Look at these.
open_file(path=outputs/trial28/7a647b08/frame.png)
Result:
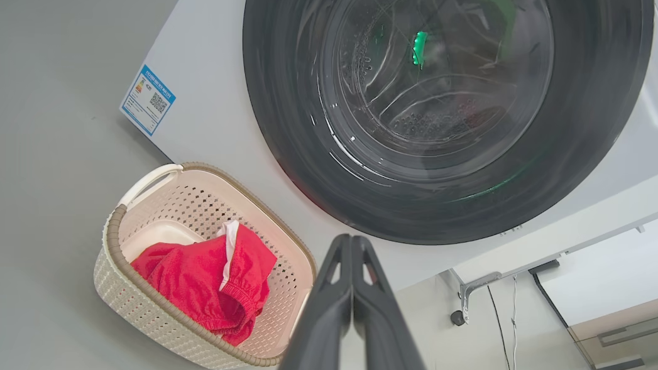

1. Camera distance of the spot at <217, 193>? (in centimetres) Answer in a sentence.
The depth at the spot at <217, 193> is 47.2 centimeters.
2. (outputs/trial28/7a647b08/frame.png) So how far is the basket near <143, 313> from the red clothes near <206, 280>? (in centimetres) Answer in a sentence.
Measured in 3D, the distance from the basket near <143, 313> to the red clothes near <206, 280> is 8.9 centimeters.
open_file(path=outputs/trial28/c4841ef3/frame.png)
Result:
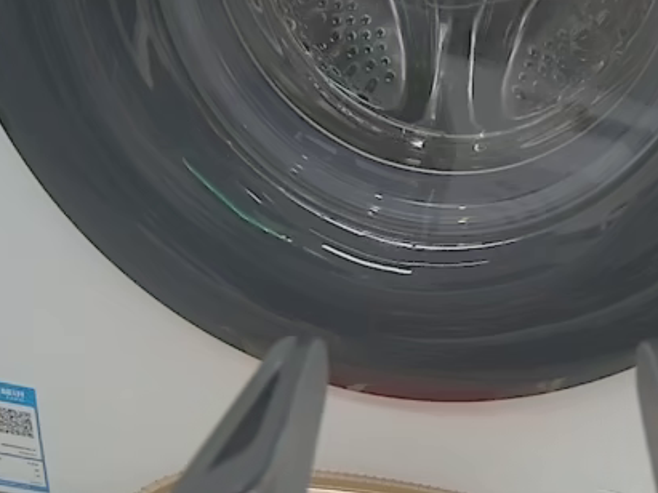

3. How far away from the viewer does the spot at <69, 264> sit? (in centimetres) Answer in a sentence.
From the lens, the spot at <69, 264> is about 50.9 centimeters away.
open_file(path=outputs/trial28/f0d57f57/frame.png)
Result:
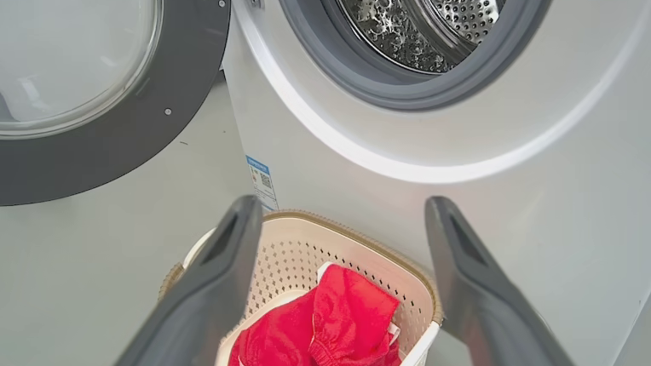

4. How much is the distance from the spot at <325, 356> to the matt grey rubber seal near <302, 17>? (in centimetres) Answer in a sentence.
The 3D distance between the spot at <325, 356> and the matt grey rubber seal near <302, 17> comes to 35.4 centimeters.
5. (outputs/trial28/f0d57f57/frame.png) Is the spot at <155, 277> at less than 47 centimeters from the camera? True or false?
false
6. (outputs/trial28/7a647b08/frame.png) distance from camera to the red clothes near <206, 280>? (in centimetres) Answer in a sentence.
The distance between the lens and the red clothes near <206, 280> is 41.8 centimeters.
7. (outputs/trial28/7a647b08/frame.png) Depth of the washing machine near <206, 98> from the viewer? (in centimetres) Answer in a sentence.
Seen from the camera, the washing machine near <206, 98> lies at a depth of 48.9 centimeters.
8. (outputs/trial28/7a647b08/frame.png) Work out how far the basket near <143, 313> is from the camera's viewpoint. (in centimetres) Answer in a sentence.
From where the picture was taken, the basket near <143, 313> is about 34.0 centimeters away.
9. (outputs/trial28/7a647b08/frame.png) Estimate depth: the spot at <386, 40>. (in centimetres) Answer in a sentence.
The spot at <386, 40> is at a depth of 40.1 centimeters.
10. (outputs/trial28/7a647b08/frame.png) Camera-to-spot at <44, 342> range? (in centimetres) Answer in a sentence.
The distance between the lens and the spot at <44, 342> is 30.5 centimeters.
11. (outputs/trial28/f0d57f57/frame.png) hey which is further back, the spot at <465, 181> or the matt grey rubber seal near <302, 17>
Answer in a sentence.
Of the pair the spot at <465, 181> and the matt grey rubber seal near <302, 17>, the one farther out is the matt grey rubber seal near <302, 17>.
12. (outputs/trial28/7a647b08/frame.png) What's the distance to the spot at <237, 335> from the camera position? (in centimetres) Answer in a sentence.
Seen from the camera, the spot at <237, 335> lies at a depth of 43.6 centimeters.
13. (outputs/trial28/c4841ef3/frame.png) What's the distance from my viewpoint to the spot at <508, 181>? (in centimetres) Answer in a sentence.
From where the picture was taken, the spot at <508, 181> is about 41.6 centimeters away.
